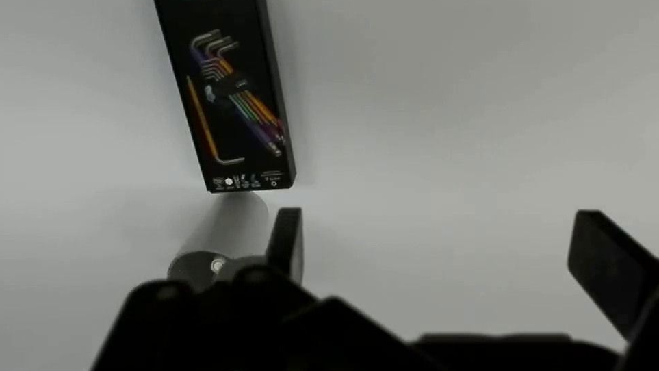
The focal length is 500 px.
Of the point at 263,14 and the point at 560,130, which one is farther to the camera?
the point at 560,130

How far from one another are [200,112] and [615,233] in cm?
43.9

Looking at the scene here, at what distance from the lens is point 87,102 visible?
1.806ft

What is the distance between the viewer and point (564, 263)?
2.006 feet

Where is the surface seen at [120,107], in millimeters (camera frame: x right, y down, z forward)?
(-226, -85, 550)

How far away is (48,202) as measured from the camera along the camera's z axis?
0.62m

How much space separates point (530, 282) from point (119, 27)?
557mm

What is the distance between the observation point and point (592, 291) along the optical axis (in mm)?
146

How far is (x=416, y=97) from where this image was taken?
51.7 cm

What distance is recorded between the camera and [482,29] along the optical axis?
18.72 inches

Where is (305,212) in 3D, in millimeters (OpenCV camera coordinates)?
(-28, 32, 603)

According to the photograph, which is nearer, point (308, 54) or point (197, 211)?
point (308, 54)

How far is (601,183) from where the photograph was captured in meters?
0.55

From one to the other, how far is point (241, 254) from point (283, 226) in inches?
14.42

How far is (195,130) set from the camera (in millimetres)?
524

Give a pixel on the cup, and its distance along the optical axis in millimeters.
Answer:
(230, 228), 523 millimeters

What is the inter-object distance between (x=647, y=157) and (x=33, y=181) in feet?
2.29
